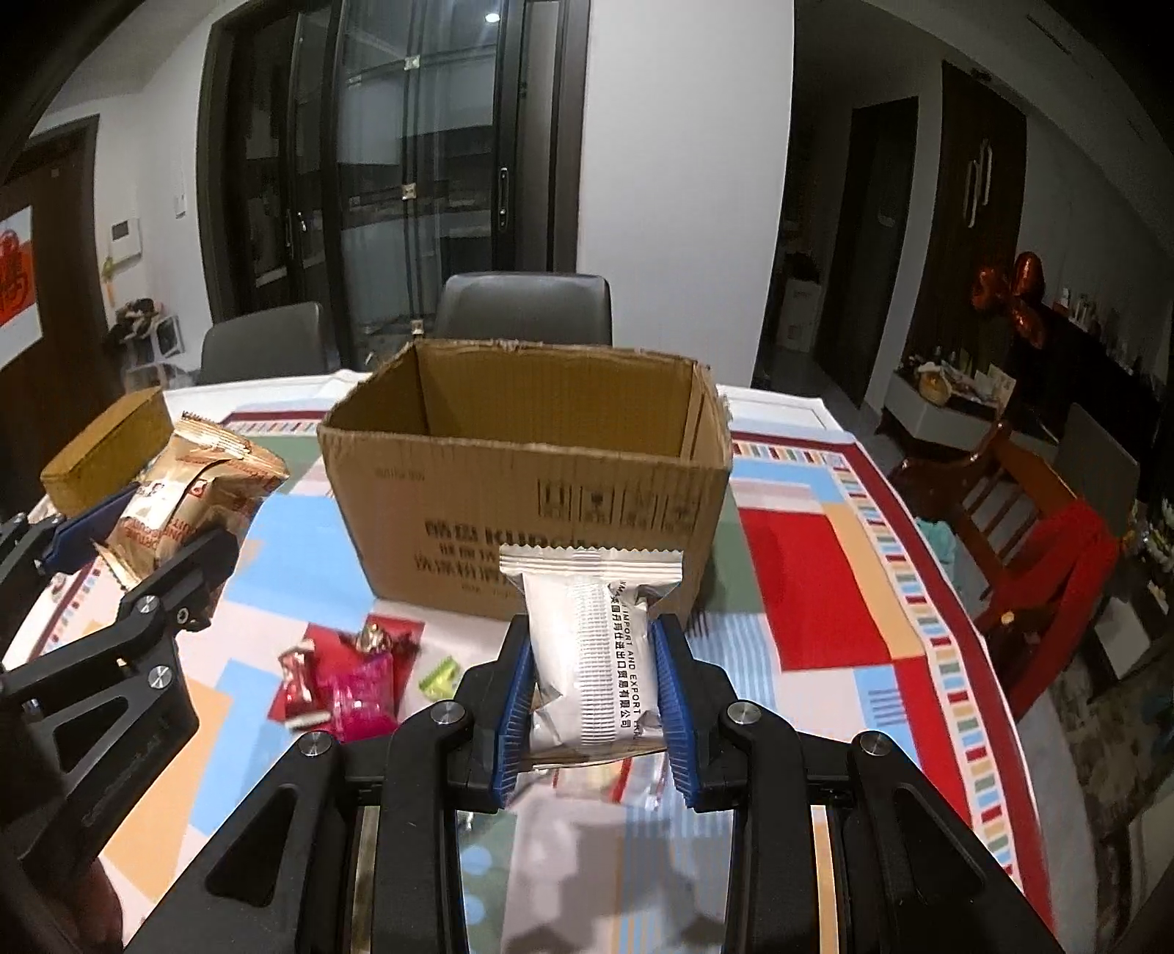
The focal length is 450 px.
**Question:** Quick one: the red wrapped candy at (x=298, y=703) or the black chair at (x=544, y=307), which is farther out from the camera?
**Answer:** That's the black chair.

